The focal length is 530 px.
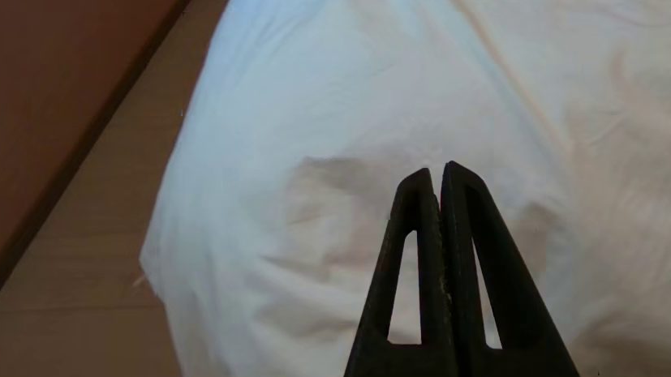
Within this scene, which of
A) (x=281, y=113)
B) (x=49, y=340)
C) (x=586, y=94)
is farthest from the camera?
(x=49, y=340)

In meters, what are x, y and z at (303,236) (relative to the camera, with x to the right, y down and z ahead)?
(-0.020, 0.033, 0.366)

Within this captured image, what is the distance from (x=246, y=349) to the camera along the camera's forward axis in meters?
0.37

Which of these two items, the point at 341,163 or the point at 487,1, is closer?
the point at 341,163

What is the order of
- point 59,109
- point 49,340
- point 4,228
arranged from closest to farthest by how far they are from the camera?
point 49,340 → point 4,228 → point 59,109

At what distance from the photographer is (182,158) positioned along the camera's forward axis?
47.8 centimetres

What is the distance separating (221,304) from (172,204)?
120mm

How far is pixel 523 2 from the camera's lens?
398mm

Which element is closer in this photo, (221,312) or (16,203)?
(221,312)

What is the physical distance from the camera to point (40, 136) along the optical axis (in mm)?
1282

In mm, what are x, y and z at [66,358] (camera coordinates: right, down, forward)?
(-469, 301, 974)

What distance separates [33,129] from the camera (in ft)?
4.14

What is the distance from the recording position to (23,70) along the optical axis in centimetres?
124.2

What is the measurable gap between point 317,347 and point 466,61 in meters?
0.22

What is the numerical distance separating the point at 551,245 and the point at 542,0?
0.19 metres

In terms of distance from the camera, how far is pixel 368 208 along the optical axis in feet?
1.20

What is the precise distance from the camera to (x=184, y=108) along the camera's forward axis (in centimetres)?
152.0

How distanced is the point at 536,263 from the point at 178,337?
0.28 m

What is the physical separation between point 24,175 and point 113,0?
2.115 ft

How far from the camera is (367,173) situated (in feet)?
1.18

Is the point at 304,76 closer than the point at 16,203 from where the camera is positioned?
Yes

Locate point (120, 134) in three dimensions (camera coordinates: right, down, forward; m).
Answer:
(-0.560, -0.141, 1.470)

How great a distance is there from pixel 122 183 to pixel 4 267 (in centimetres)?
29.7
